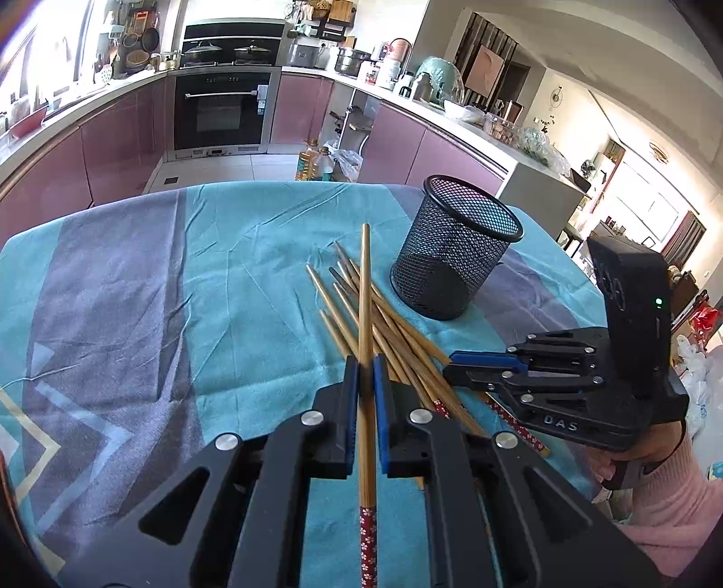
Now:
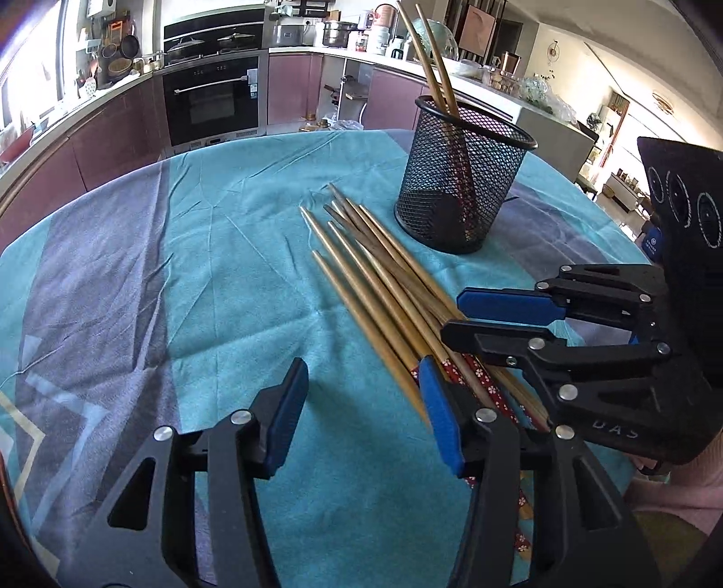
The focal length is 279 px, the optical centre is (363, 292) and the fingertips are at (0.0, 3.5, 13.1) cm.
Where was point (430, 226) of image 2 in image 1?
[421, 295]
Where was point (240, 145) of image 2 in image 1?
[253, 186]
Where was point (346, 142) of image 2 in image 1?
[352, 196]
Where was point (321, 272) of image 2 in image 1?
[326, 330]
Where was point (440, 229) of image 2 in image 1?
[429, 297]
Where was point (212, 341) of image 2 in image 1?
[232, 382]
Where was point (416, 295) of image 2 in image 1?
[403, 356]
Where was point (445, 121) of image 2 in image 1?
[446, 213]
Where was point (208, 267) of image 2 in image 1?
[227, 313]
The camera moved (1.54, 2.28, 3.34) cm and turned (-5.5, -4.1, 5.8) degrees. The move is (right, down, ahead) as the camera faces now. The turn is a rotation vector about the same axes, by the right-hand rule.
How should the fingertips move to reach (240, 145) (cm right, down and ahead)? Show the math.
Same point in image 1: (253, 186)
Lens distortion: too large to triangulate
Depth ≈ 24.9 cm
Right of the camera ≈ -13.3 cm
Down from the camera ≈ -15.8 cm
Offset = (right, down, depth) - fingertips = (-13.3, -15.8, 24.9) - (0.0, 3.5, 13.1) = (-13.3, -19.3, 11.8) cm
Would closing now pinch that exact spot? no
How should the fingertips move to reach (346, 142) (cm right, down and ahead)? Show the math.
Same point in image 1: (352, 196)
Lens distortion: too large to triangulate
Depth ≈ 28.4 cm
Right of the camera ≈ -1.9 cm
Down from the camera ≈ -17.0 cm
Offset = (right, down, depth) - fingertips = (-1.9, -17.0, 28.4) - (0.0, 3.5, 13.1) = (-1.9, -20.5, 15.3) cm
Would closing now pinch that exact spot? no
